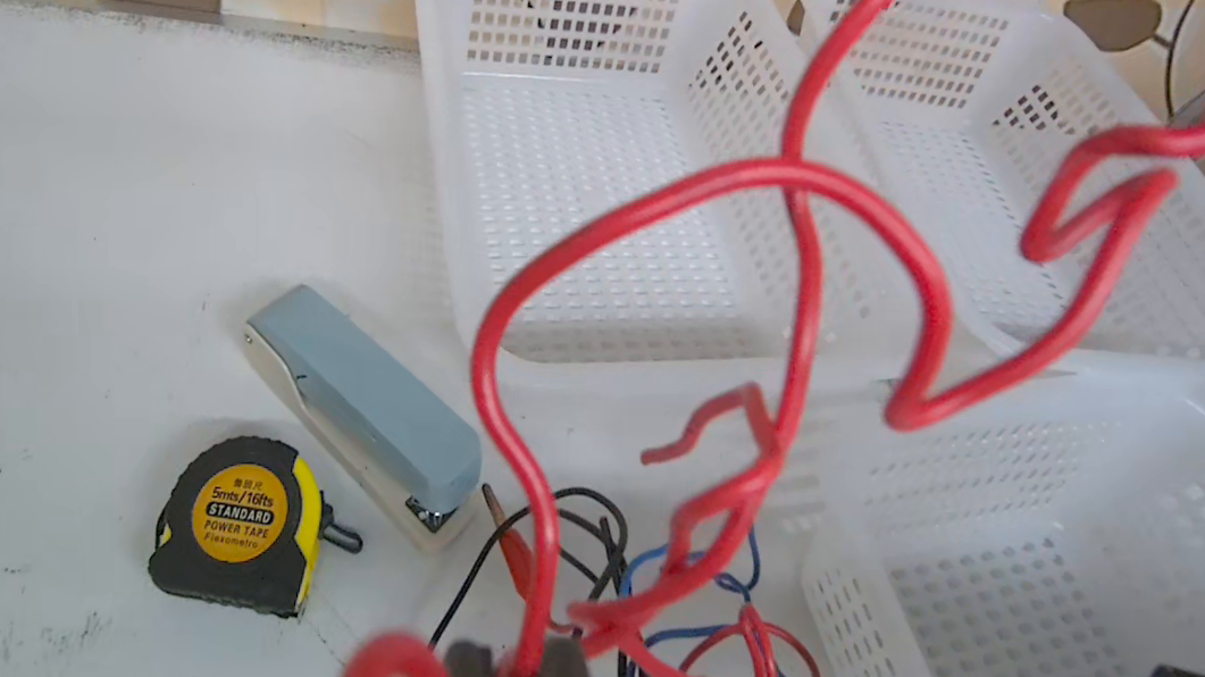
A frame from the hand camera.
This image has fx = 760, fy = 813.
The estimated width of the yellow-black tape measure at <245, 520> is 9.1cm.
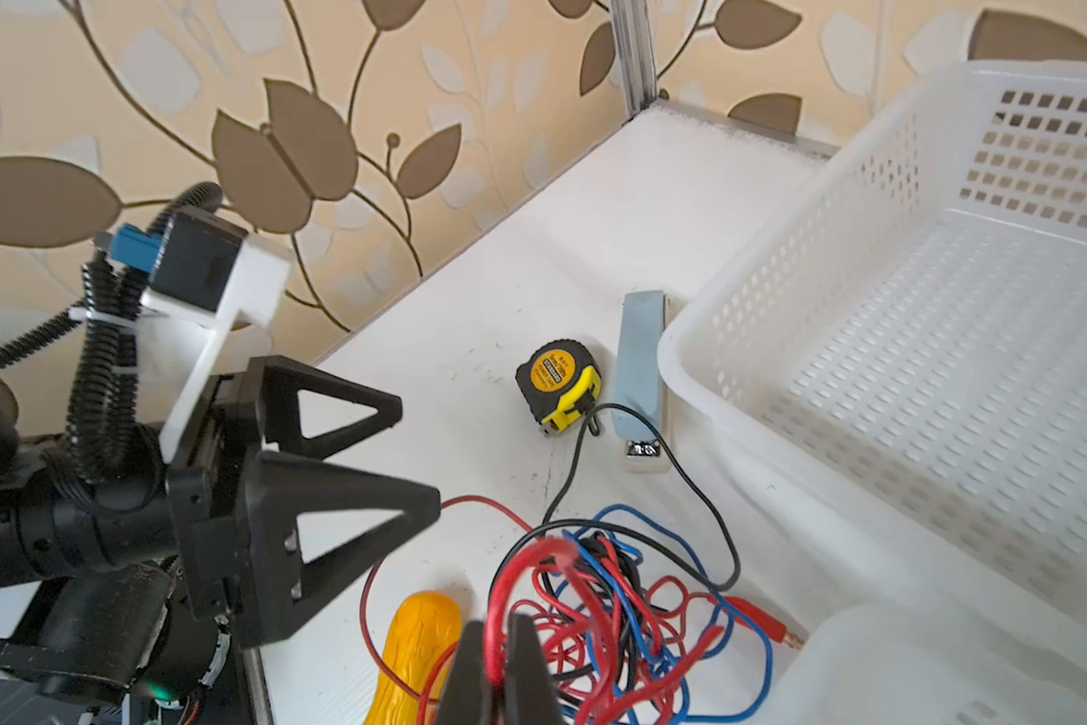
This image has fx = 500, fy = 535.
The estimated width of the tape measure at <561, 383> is 6.5cm.
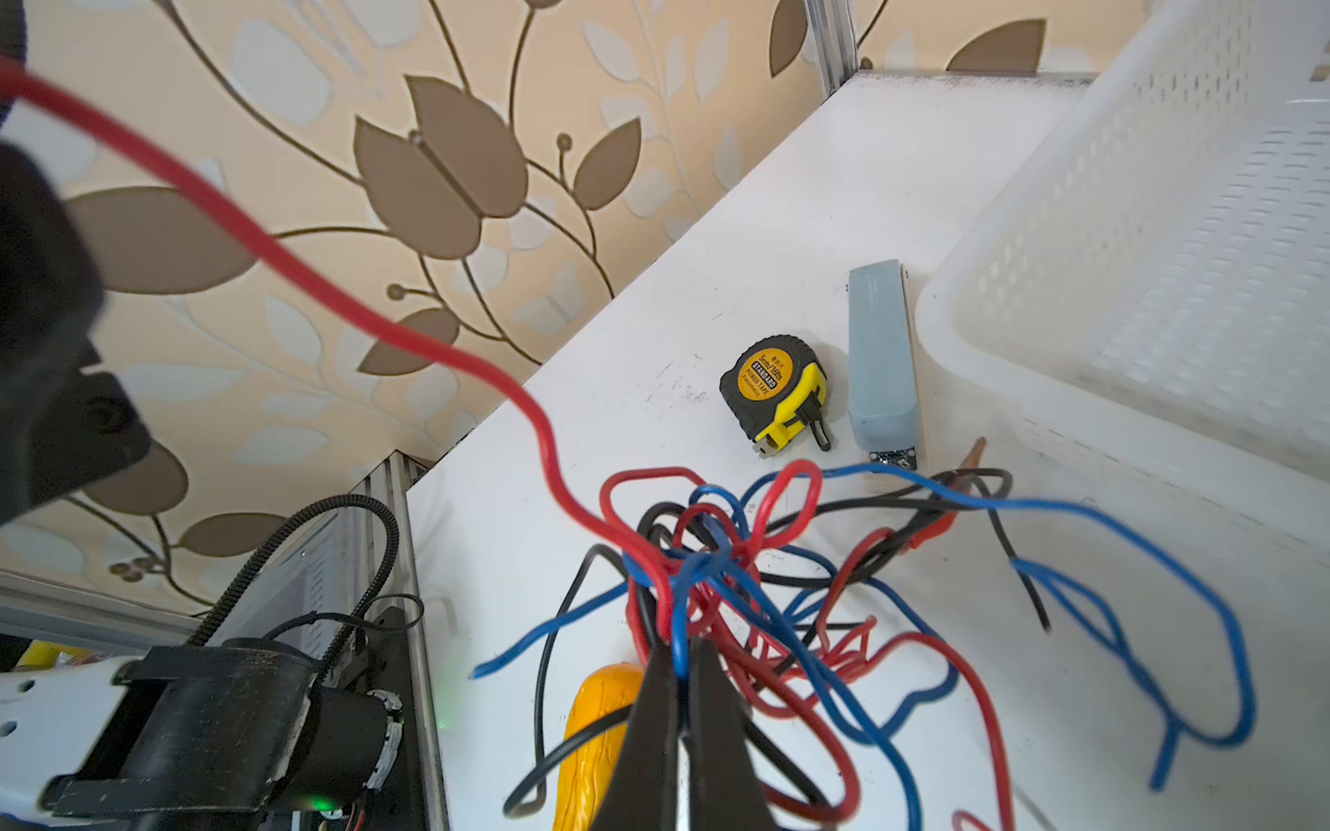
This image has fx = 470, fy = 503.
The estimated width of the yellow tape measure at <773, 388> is 7.1cm.
